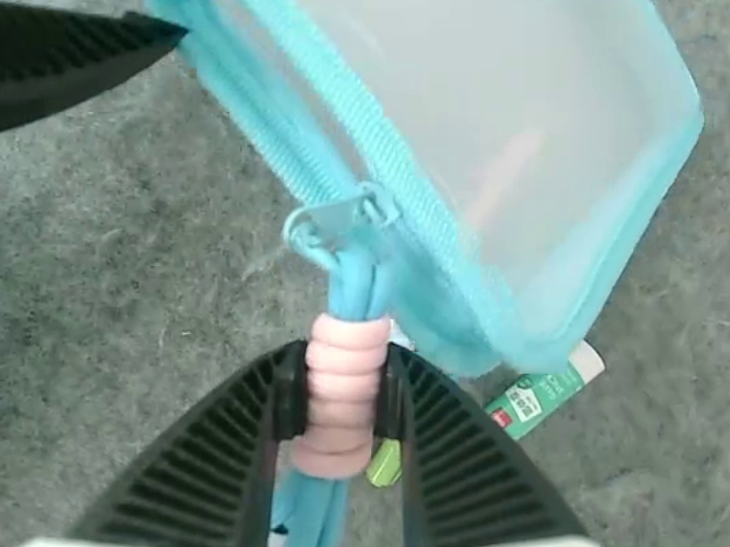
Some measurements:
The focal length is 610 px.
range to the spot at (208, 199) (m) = 0.268
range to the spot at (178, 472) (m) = 0.091
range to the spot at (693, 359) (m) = 0.286
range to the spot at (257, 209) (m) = 0.269
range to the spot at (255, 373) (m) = 0.117
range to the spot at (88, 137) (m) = 0.264
